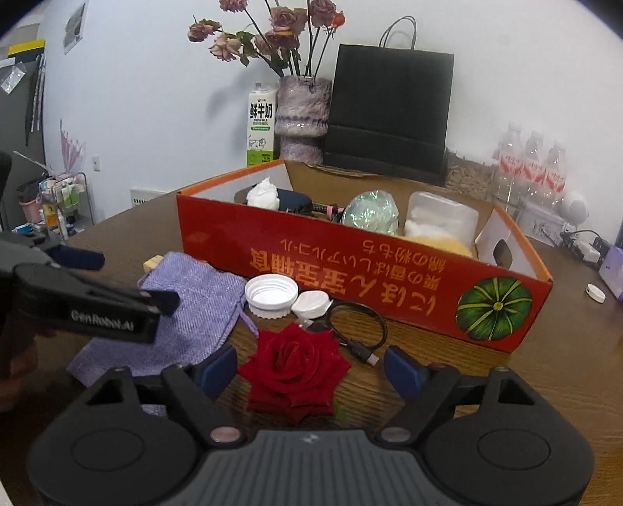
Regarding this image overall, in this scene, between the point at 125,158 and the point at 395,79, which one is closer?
the point at 395,79

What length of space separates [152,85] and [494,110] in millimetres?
1167

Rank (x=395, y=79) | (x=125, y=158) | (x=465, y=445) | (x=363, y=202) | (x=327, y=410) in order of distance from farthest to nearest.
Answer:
(x=125, y=158), (x=395, y=79), (x=363, y=202), (x=327, y=410), (x=465, y=445)

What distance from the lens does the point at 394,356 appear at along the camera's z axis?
12.2 centimetres

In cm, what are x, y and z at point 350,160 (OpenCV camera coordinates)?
(8.2, -26.4, 59.1)

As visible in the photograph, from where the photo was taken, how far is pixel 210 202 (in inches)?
9.11

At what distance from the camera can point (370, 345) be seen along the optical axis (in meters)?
0.203

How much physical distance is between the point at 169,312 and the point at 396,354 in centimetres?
15.3

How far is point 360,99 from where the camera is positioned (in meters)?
0.521

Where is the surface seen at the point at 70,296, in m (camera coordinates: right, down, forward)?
(-0.113, 0.007, 0.100)

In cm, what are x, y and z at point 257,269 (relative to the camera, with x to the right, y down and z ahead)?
(-4.8, -1.0, 25.2)

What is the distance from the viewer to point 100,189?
49.73 inches

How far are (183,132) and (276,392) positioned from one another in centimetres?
104.6

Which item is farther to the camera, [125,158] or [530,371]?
[125,158]

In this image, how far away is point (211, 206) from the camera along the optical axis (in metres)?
0.233

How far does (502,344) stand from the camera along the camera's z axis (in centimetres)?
19.3

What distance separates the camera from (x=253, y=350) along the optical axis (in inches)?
7.52

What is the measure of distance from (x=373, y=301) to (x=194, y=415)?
0.585 ft

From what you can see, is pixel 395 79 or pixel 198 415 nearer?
pixel 198 415

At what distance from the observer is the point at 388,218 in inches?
11.58

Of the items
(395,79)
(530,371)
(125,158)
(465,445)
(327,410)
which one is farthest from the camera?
(125,158)

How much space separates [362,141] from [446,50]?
330 mm

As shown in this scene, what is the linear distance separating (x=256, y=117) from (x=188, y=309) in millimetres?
619
